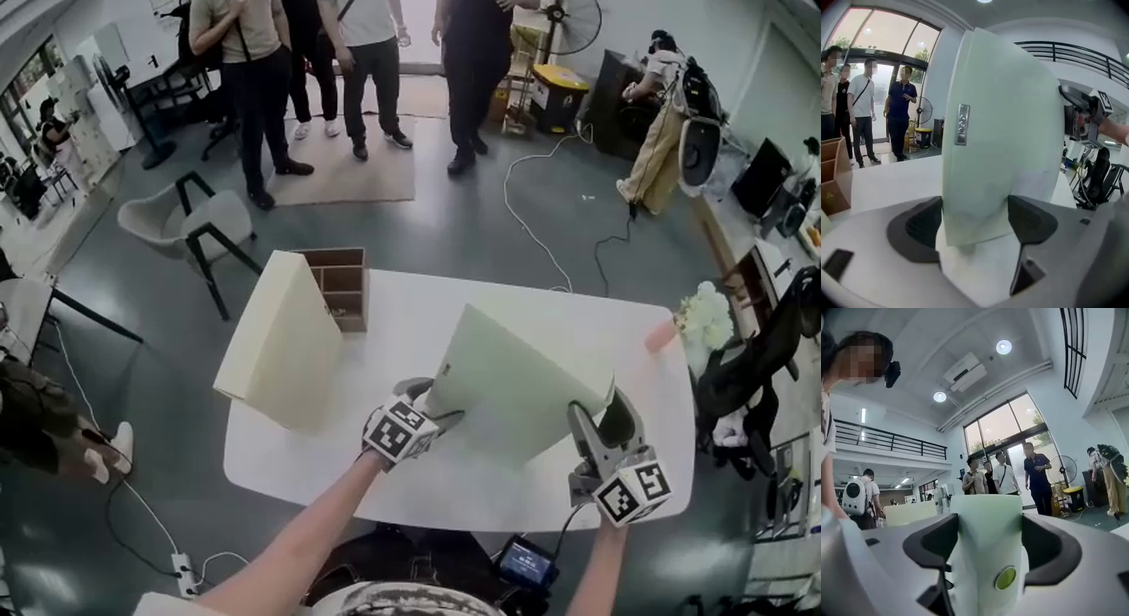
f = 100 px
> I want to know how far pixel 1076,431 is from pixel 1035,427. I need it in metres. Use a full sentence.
Between pixel 1076,431 and pixel 1035,427, the distance is 1.34 m.
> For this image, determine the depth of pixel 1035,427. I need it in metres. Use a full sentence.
Pixel 1035,427 lies at roughly 2.84 m from the camera.
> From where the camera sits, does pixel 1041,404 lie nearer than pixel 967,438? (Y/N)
Y.
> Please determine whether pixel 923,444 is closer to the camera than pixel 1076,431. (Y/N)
N.
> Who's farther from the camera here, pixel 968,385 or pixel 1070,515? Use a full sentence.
Ranking pixel 968,385 and pixel 1070,515 by depth, the farther comes out as pixel 968,385.
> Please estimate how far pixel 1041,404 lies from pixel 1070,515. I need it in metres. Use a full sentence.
The actual distance between pixel 1041,404 and pixel 1070,515 is close to 3.41 m.
